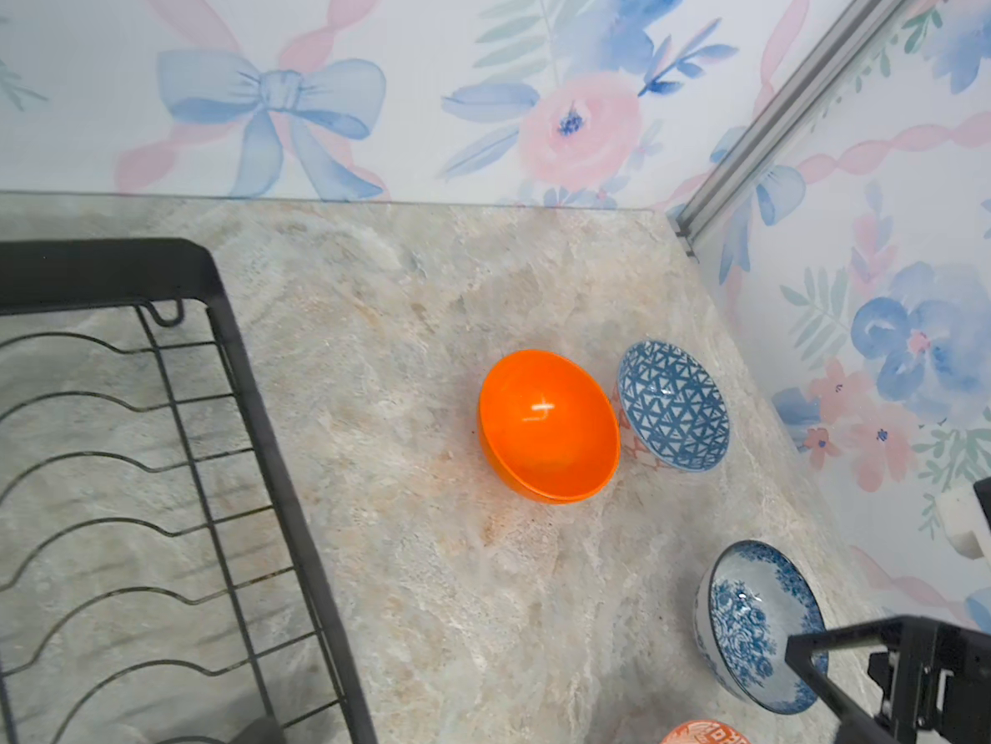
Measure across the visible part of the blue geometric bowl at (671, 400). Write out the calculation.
Actual size ≈ 12.0 cm
Opposite edges: (630, 347), (717, 464)
Size in the image = √((717 - 630)² + (464 - 347)²) = 146 px
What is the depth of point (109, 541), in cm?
29.3
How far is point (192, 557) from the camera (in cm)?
30.7
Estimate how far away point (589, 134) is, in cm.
54.9
